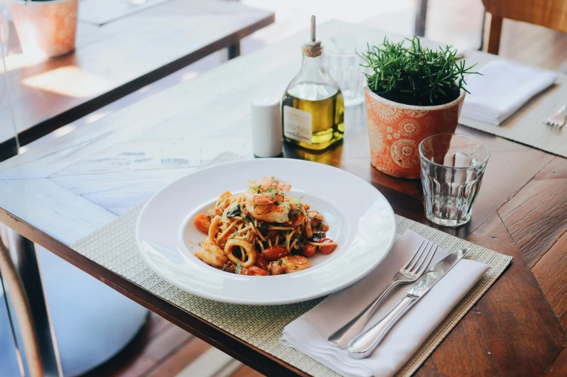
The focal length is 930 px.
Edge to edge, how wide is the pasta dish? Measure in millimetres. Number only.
147
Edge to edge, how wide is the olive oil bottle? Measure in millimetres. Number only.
84
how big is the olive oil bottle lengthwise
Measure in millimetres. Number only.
180
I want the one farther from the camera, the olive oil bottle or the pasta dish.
olive oil bottle
